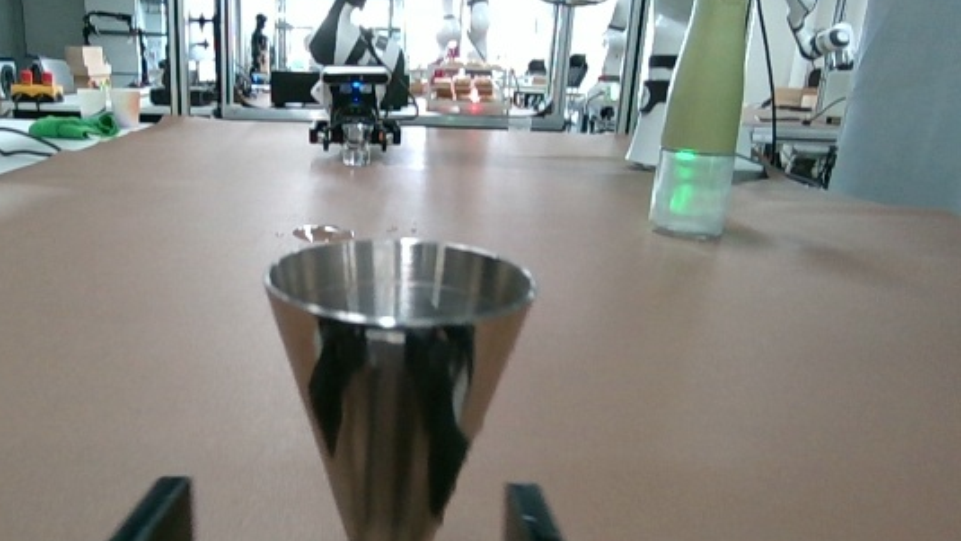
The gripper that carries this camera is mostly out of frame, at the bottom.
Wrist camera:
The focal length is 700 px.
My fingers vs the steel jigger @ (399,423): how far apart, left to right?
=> 0.5 inches to the right
